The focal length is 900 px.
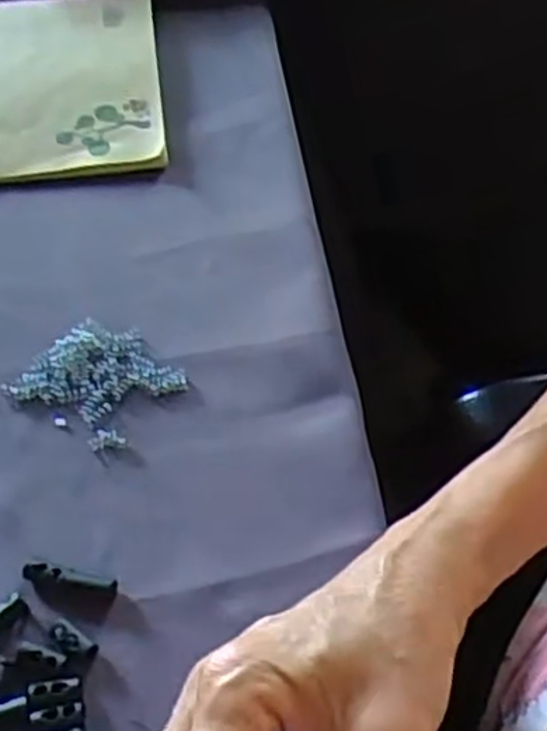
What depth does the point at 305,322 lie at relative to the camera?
0.42 metres

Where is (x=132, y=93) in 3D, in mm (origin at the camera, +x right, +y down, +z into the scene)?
(-75, -146, 509)

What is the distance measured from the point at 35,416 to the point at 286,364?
0.11 m

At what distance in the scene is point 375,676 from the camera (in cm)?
24.0

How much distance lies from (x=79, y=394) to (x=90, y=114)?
0.18m

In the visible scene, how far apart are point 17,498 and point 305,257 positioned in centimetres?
17.8

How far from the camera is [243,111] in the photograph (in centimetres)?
51.4

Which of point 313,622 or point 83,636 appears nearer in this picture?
point 313,622

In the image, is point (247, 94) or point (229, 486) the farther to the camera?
point (247, 94)

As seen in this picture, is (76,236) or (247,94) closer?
(76,236)

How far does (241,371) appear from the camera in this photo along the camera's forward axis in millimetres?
412

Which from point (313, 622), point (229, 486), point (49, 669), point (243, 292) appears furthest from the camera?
point (243, 292)

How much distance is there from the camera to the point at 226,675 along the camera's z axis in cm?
24.0

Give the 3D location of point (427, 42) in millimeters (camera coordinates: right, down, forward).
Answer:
(100, -207, 596)

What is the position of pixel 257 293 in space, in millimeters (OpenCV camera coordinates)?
(-7, -34, 438)

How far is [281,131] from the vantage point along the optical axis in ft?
1.67

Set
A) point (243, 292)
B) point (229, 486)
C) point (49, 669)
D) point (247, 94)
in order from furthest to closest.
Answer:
point (247, 94), point (243, 292), point (229, 486), point (49, 669)

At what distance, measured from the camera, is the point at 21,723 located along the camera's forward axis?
31.7cm

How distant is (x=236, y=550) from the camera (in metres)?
0.36

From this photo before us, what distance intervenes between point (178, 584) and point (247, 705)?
12.0cm

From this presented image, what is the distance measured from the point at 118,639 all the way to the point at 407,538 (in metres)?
0.13

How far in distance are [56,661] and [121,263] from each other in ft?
0.65

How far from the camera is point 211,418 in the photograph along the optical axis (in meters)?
0.40
